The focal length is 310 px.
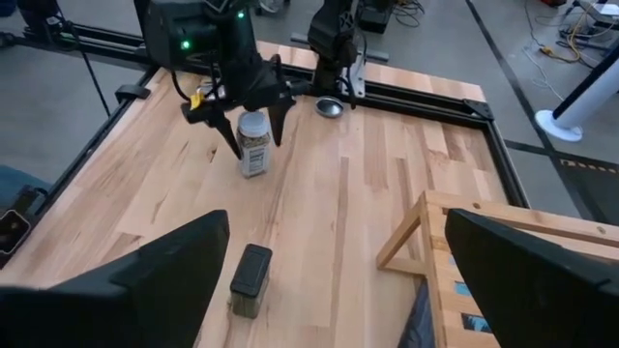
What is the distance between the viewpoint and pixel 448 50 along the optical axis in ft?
8.165

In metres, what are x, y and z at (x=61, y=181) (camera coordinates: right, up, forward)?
(-0.365, -0.013, 0.464)

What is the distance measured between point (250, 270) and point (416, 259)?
25.9 cm

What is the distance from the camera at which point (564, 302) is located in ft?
0.206

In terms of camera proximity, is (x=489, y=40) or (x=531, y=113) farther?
(x=489, y=40)

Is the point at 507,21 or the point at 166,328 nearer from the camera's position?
the point at 166,328

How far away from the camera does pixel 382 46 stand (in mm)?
2352

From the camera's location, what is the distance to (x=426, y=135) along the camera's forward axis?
0.658 meters

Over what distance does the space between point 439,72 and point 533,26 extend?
1652 millimetres

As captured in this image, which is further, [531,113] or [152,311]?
[531,113]

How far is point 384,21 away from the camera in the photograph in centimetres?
239.1

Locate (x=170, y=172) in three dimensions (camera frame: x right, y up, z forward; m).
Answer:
(-0.219, 0.000, 0.505)

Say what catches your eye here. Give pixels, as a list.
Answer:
- clear white-capped jar (253, 145)

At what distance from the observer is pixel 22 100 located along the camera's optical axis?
156.1 cm

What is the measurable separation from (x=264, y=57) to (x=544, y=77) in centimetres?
262.6

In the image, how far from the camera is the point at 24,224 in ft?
1.301

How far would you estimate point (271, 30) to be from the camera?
2327mm

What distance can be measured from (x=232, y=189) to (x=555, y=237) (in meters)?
0.417
